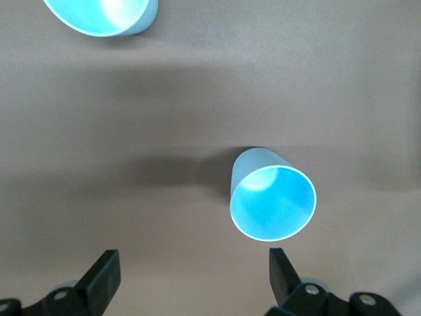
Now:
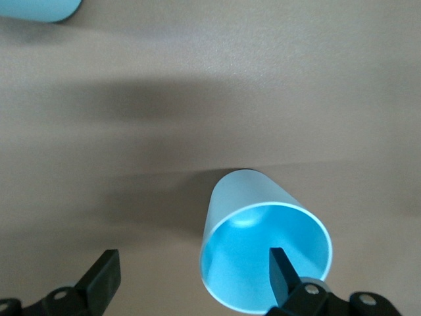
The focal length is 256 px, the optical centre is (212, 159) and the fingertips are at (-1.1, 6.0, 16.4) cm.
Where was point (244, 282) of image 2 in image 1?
[258, 224]
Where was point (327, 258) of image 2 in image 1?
[313, 205]
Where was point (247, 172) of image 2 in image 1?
[260, 150]
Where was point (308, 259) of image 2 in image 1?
[301, 206]
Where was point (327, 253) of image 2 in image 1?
[313, 202]
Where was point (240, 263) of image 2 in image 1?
[255, 213]
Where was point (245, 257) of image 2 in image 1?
[259, 209]
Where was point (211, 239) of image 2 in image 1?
[234, 194]
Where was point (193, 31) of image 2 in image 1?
[229, 45]
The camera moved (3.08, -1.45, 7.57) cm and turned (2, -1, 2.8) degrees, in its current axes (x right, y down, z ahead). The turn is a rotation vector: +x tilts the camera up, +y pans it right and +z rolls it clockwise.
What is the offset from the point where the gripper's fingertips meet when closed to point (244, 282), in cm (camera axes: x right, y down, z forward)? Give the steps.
Same point in image 1: (258, 224)
Lens distortion: small
With the camera's turn undone = (258, 224) rotated by (-2, 1, -2.8) degrees = (266, 231)
Shift in y = 231 - 282 = -51 px
Pixels from centre = 231 - 159 = 72 px
Depth = (focal length · move down - pixels from centre · move ahead) / shift = (256 · (-1.45) - 72 · 7.57) / (-51) = (-371.2 - 545.04) / (-51) = -916.24 / (-51) = 18.0 cm
Right of the camera = (x - centre x) · depth / focal length = (244 - 212) · 18.0 / 256 = 2.2 cm
Down from the camera = (y - centre y) · depth / focal length = (282 - 159) · 18.0 / 256 = 8.6 cm
Offset = (right, down, depth) - fingertips = (2.2, 8.6, 18.0) - (-1.1, 6.0, 16.4) = (3.3, 2.6, 1.6) cm
Between the fingers? no
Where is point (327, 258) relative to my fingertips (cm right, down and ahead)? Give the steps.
Same point in image 1: (313, 205)
Lens distortion: small
With the camera's turn undone = (313, 205) rotated by (-2, 1, -2.8) degrees = (321, 209)
Shift in y = 209 - 258 = -49 px
Pixels from centre = 209 - 159 = 50 px
Depth = (focal length · move down - pixels from centre · move ahead) / shift = (256 · (-1.45) - 50 · 7.57) / (-49) = (-371.2 - 378.5) / (-49) = -749.7 / (-49) = 15.3 cm
Right of the camera ≈ 7.0 cm
Down from the camera ≈ 6.0 cm
Offset = (right, down, depth) - fingertips = (7.0, 6.0, 15.3) - (-1.1, 6.0, 16.4) = (8.1, 0.0, -1.1) cm
Between the fingers? no
